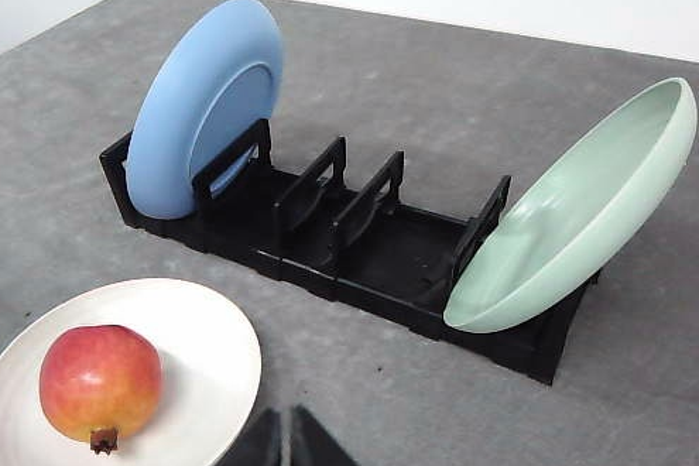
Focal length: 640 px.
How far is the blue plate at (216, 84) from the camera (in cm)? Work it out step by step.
Actual size ~ 18.0 cm
Opposite edges: (130, 195), (272, 19)
Size in pixels = sqrt((272 - 130)**2 + (195 - 19)**2) = 226 px
Depth = focal length * actual size / size in pixels = 640 * 18.0 / 226 = 51.0 cm
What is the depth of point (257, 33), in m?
0.495
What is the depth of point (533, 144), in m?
0.623
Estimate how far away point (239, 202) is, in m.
0.594
